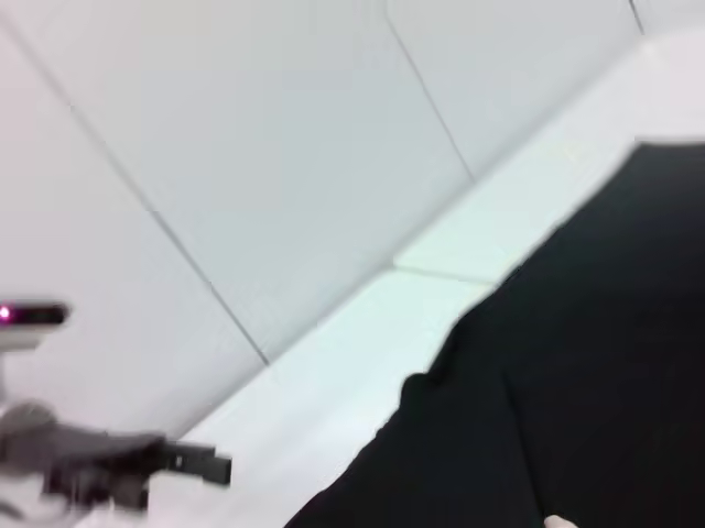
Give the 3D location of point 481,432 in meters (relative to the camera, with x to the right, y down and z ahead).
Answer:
(0.091, 0.125, 0.498)

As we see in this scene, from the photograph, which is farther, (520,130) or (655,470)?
(520,130)

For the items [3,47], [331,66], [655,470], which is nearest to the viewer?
[655,470]

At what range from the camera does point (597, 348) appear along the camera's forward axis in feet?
1.686

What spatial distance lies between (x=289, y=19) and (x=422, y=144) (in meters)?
0.241

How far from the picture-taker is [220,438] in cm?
72.0

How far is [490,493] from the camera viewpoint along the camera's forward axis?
1.451 feet

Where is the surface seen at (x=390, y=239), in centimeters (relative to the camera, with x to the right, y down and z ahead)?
(4.2, -3.6, 90.2)

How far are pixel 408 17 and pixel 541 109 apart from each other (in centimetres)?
26.5

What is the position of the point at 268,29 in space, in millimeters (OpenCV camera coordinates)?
(-107, -276, 784)

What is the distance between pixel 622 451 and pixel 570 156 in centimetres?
52.5

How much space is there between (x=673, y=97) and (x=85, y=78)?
0.687 metres

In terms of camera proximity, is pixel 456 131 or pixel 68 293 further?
pixel 456 131

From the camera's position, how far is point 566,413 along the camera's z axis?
0.471 metres

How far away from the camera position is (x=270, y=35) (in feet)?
2.580

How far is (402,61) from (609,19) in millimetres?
393

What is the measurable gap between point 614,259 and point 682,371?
0.577 ft

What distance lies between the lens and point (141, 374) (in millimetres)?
759

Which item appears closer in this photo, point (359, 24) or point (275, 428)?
point (275, 428)

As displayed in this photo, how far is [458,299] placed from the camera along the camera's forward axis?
69.9 cm

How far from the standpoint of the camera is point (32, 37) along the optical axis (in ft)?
2.188

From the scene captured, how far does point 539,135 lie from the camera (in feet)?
3.259

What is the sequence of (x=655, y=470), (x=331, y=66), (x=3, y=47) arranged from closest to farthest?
(x=655, y=470), (x=3, y=47), (x=331, y=66)
